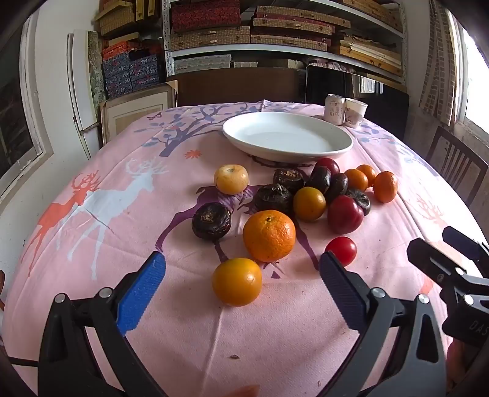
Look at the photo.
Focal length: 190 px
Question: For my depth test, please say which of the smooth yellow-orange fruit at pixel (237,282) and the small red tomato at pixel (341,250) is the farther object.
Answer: small red tomato

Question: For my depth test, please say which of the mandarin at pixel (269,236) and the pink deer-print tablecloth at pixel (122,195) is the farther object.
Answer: pink deer-print tablecloth

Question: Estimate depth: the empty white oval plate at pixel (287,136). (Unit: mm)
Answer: 374

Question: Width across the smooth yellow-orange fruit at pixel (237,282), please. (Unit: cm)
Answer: 3.6

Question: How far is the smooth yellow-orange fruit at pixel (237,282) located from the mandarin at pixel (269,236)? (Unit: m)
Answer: 0.045

